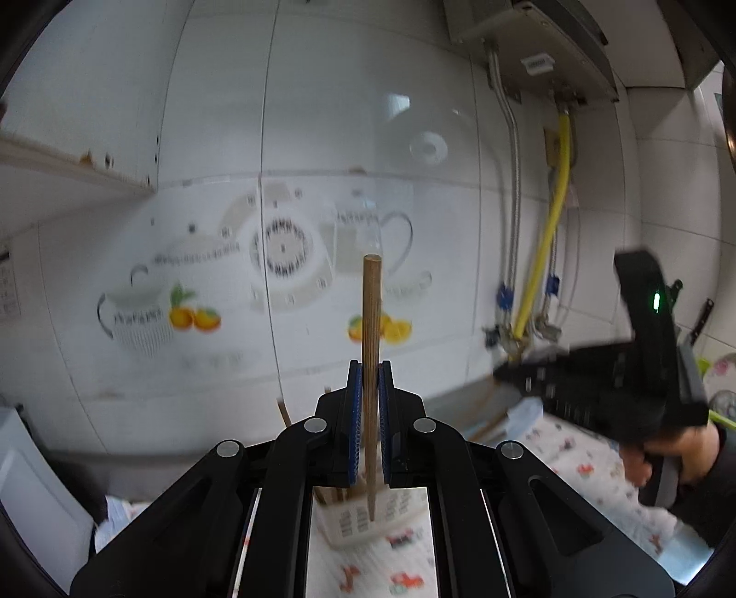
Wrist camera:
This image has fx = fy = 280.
**Question:** Need depth of the surface at (416, 471) from the camera.
**Answer:** 2.6 in.

**Question:** Of the two, the surface at (509, 431) and the surface at (237, 239), which is closest to the camera?
**Answer:** The surface at (237, 239).

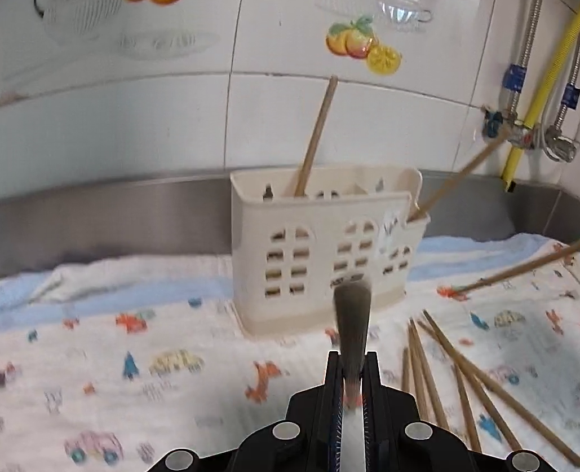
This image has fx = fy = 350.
**Question:** Need depth of the surface at (201, 310) from the camera.
**Answer:** 13.7 in.

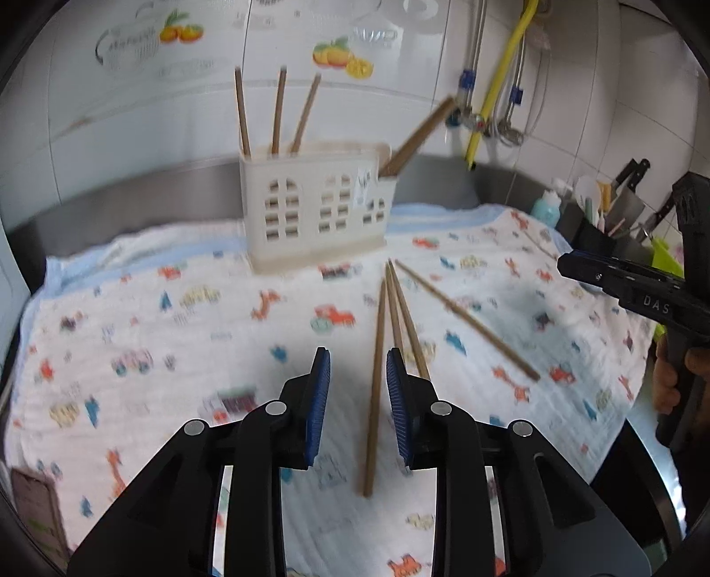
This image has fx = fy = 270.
**Question:** Need depth of the surface at (464, 350) from the camera.
**Answer:** 10.5 in.

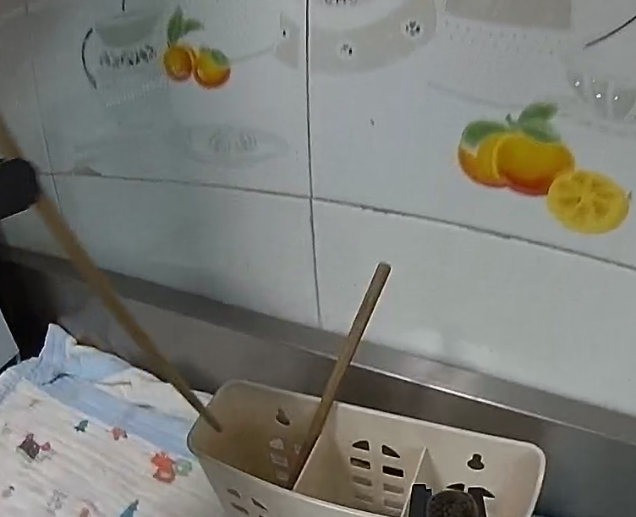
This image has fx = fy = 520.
**Question:** Need depth of the surface at (56, 288) from the camera.
**Answer:** 22.4 in.

